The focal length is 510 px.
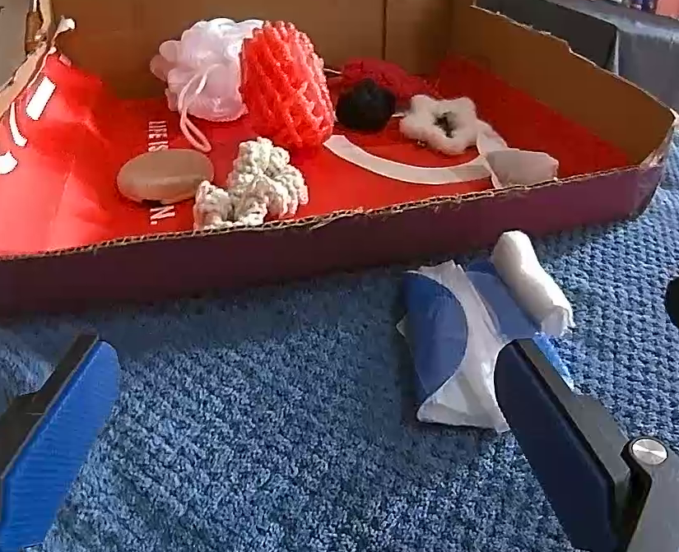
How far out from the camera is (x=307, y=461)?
0.508 ft

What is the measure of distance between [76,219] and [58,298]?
62 mm

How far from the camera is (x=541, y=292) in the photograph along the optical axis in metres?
0.18

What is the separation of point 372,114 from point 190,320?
0.20 m

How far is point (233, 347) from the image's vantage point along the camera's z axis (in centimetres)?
19.0

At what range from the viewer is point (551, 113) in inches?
13.15

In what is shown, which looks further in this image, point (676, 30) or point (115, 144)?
point (676, 30)

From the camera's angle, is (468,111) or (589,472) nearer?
(589,472)

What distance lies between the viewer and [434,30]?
0.42 meters

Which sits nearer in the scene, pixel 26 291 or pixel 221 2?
pixel 26 291

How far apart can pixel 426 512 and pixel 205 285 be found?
119 mm

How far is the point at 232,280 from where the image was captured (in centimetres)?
20.0

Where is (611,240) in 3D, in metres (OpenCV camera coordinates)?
(0.154, -0.015, 0.259)

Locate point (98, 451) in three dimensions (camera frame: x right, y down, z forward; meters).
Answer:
(-0.078, 0.061, 0.148)

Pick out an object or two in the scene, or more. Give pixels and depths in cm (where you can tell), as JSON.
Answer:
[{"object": "blue-and-white bag", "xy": [444, 345], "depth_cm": 17.7}, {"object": "shallow cardboard box", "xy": [226, 247], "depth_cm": 18.1}, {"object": "blue blanket", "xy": [267, 502], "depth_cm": 14.3}, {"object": "white mesh puff", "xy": [203, 71]}, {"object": "red foam net", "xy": [288, 90]}, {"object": "white roll", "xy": [535, 280], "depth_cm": 19.0}]

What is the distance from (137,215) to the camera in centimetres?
24.6

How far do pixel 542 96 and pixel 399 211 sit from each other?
8.72 inches

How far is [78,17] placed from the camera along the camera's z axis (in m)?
0.32
